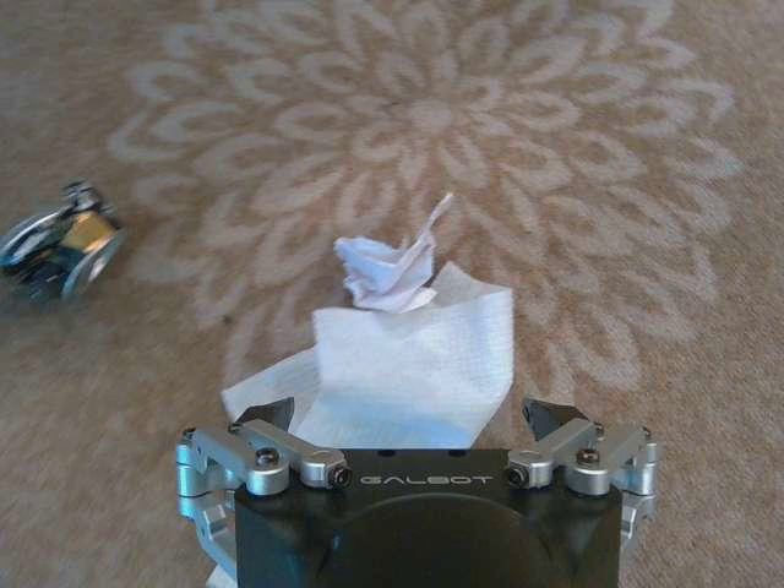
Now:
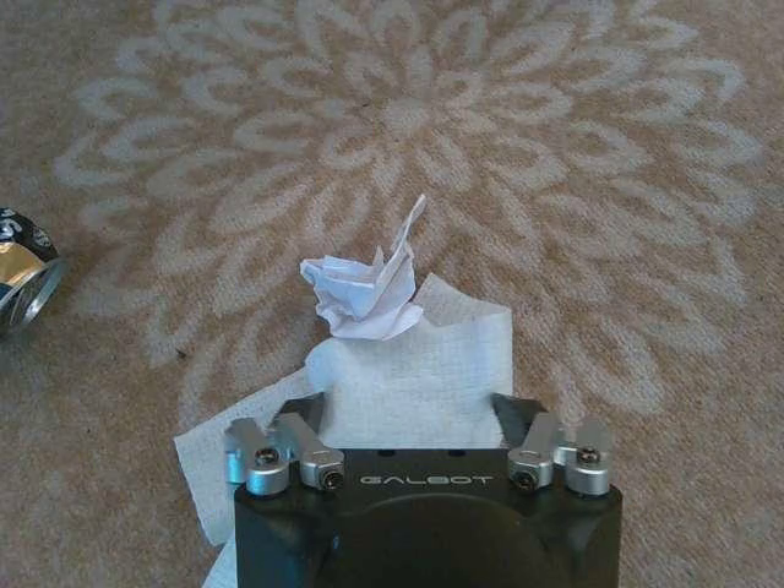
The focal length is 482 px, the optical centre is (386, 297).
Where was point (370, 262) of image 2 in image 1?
[395, 247]
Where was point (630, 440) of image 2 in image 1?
[610, 411]
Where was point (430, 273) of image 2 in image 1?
[448, 261]
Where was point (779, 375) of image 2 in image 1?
[738, 363]
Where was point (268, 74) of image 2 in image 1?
[306, 67]
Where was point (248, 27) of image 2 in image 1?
[287, 21]
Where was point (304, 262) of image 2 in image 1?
[338, 241]
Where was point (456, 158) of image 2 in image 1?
[474, 158]
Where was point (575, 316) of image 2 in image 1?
[570, 304]
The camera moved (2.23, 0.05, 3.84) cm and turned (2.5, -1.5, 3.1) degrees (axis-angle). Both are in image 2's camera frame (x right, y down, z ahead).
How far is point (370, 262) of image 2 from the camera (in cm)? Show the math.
In image 1: (395, 247)
Lens distortion: small
Corrected for the turn = (395, 247) rotated by (-2.5, 1.5, -3.1) degrees = (405, 267)
Disparity in x = 405 - 370 = 35 px
Pixels from centre = 405 - 386 = 19 px
Depth = (focal length * move right - pixels from centre * move ahead) / disparity = (482 * 2.23 - 19 * 3.84) / 35 = (1074.86 - 72.96) / 35 = 1001.9 / 35 = 28.6 cm
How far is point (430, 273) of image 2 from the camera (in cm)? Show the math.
In image 1: (448, 261)
Lens distortion: small
Corrected for the turn = (448, 261) rotated by (-2.5, 1.5, -3.1) degrees = (459, 278)
Disparity in x = 459 - 430 = 29 px
Pixels from centre = 459 - 386 = 73 px
Depth = (focal length * move right - pixels from centre * move ahead) / disparity = (482 * 2.23 - 73 * 3.84) / 29 = (1074.86 - 280.32) / 29 = 794.54 / 29 = 27.4 cm
